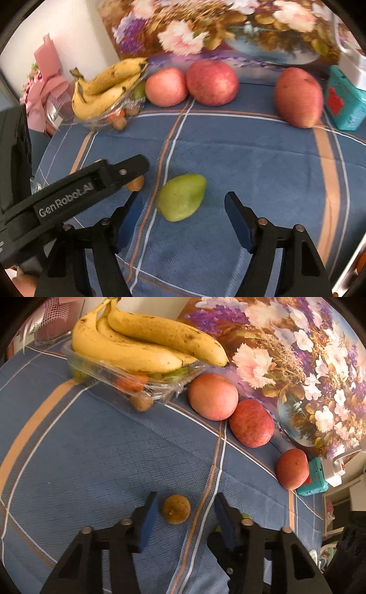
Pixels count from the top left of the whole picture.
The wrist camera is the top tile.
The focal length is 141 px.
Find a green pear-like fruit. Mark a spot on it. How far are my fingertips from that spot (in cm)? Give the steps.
Where the fingertips would meet: at (183, 195), depth ~ 12.9 cm
Green pear-like fruit: at (181, 200), depth ~ 11.8 cm
Forward = object depth - fingertip depth = 11.8 - 12.9 = -1.1 cm
Right of the fingertips ~ -0.1 cm
Down from the fingertips ~ 0.1 cm
Distance = sqrt(forward**2 + right**2 + down**2) = sqrt((-1.1)**2 + (-0.1)**2 + 0.1**2) = 1.1 cm
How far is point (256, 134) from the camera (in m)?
0.15
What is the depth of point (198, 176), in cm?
13.0
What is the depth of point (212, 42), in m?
0.17
